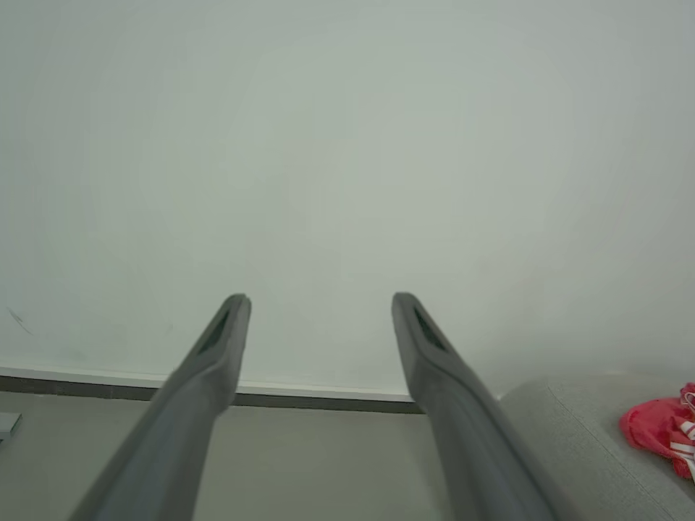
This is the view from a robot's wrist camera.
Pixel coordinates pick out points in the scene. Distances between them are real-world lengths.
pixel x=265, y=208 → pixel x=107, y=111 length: 27 cm
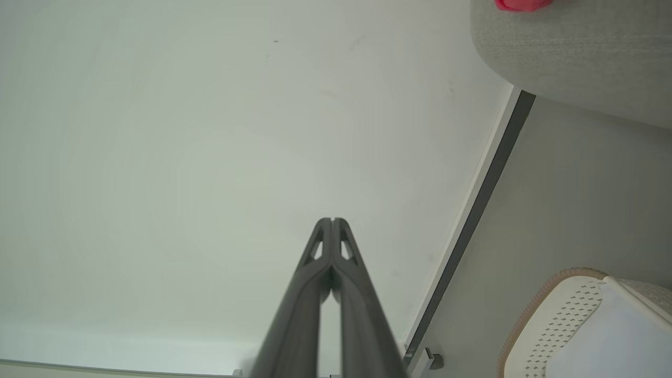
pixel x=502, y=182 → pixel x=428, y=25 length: 43 cm
